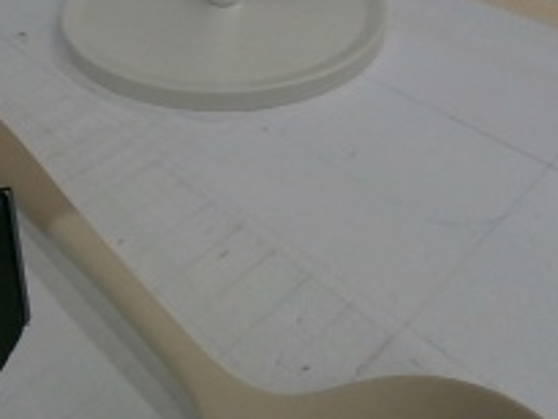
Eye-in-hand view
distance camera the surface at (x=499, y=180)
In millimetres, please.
282 millimetres

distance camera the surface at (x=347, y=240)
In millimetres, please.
252 millimetres

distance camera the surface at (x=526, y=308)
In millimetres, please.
232 millimetres

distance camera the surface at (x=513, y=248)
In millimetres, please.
253 millimetres

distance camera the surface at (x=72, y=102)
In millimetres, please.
313 millimetres

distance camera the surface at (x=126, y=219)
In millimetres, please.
255 millimetres

